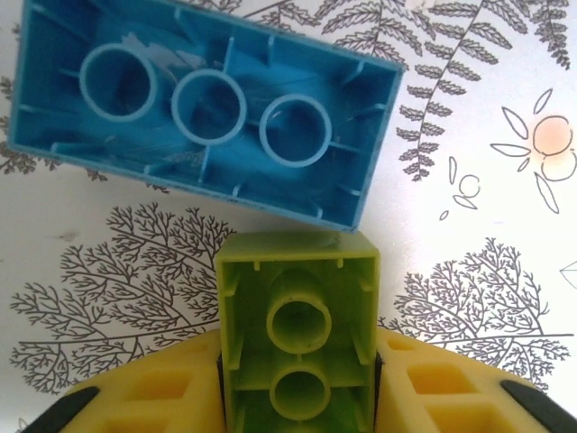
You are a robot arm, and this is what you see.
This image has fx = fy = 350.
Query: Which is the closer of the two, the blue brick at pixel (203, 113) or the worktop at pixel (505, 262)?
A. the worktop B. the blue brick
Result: B.
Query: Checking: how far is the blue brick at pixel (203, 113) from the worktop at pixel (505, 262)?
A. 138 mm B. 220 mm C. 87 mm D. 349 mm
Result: C.
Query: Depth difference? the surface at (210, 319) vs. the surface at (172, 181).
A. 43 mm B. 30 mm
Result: B.
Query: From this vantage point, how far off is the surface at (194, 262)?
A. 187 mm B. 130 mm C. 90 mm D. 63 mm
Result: C.
